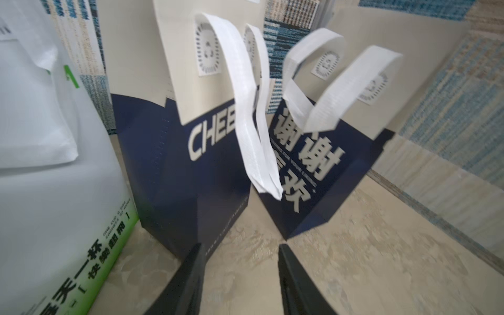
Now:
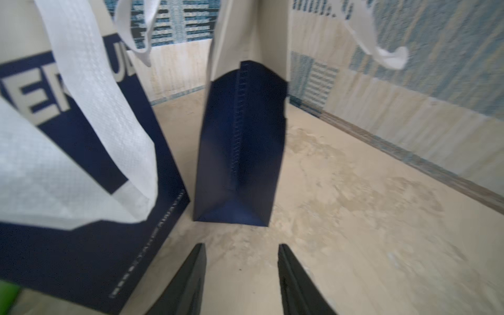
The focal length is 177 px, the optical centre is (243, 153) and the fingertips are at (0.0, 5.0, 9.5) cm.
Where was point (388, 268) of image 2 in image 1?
[413, 309]
